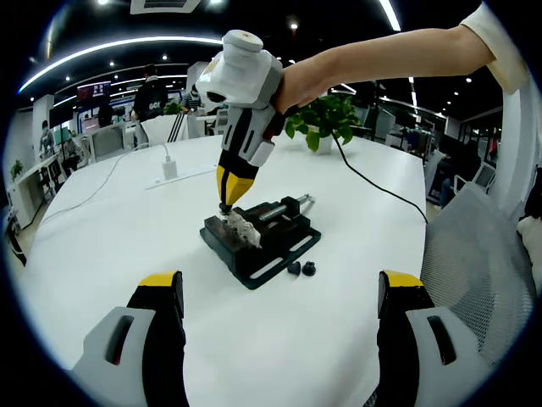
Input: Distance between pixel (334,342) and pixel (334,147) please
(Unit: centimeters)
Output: 100.9 centimeters
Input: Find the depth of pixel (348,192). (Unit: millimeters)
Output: 449 millimeters
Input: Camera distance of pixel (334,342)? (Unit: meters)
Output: 0.129 meters
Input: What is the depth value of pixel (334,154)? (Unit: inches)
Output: 32.7 inches
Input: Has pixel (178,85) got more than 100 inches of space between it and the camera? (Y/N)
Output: Y
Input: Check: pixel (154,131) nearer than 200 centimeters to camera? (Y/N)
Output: Y
